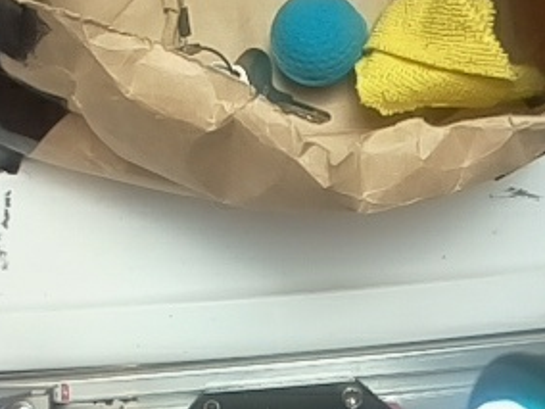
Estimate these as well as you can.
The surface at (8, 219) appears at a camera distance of 28.9 centimetres.
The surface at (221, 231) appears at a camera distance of 29.4 centimetres.
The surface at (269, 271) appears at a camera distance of 29.5 centimetres.
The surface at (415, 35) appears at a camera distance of 26.4 centimetres.
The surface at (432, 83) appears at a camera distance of 26.3 centimetres.
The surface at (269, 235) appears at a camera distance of 29.5 centimetres.
